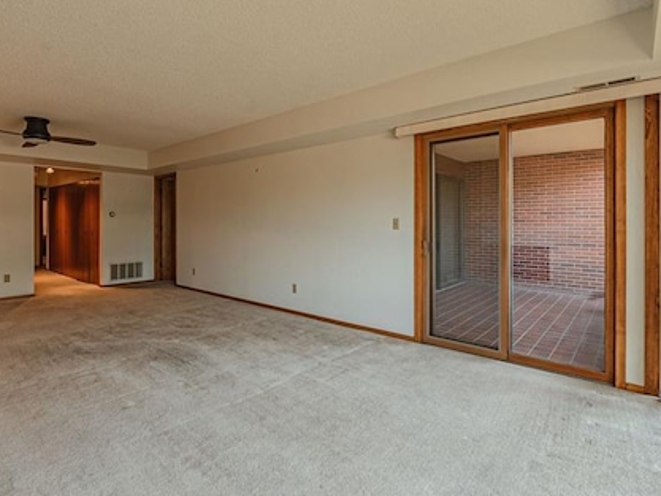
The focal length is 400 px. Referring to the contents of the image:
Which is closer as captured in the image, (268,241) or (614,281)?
(614,281)

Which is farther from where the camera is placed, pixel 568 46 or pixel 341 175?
pixel 341 175

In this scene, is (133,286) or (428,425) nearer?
(428,425)

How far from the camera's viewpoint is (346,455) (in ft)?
7.23

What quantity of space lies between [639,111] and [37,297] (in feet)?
26.5

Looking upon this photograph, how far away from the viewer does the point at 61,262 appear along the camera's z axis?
9.31 m

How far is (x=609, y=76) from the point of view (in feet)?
9.49

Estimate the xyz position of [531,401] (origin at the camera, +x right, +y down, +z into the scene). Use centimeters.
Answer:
(135, 104, 297)

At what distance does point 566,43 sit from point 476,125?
1056 mm

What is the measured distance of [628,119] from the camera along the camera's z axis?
10.4ft

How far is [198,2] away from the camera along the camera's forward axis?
2.28 metres

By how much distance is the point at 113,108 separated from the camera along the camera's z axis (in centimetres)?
439

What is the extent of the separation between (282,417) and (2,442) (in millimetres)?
1568

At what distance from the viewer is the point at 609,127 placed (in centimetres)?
328

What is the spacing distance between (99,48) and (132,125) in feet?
8.52

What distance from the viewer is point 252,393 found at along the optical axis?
115 inches

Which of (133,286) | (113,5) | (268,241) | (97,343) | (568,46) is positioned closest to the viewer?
(113,5)

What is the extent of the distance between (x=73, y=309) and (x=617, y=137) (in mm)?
6452

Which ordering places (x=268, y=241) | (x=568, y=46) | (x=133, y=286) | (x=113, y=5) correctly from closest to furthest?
(x=113, y=5) → (x=568, y=46) → (x=268, y=241) → (x=133, y=286)

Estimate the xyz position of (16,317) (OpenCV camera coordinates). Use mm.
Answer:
(-4089, 896, 4932)

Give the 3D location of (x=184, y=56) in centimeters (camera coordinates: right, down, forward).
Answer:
(-118, -154, 305)

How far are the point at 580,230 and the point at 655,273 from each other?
13.2ft

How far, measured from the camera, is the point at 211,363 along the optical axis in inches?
137
